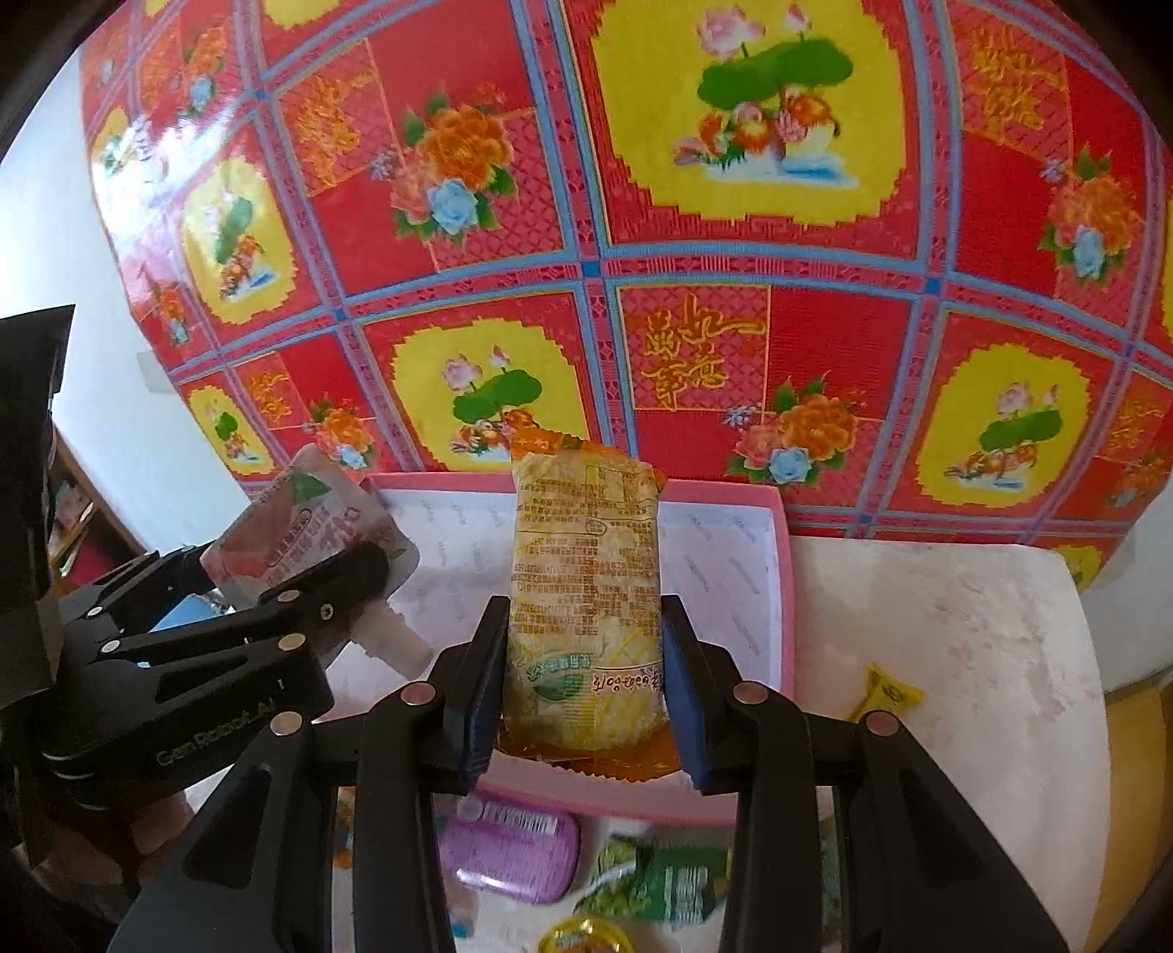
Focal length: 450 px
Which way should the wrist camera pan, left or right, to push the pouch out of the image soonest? right
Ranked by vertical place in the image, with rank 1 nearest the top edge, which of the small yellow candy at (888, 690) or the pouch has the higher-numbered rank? the small yellow candy
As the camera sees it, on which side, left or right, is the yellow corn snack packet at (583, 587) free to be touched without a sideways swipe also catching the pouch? right
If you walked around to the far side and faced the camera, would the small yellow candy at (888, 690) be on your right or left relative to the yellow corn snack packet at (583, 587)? left
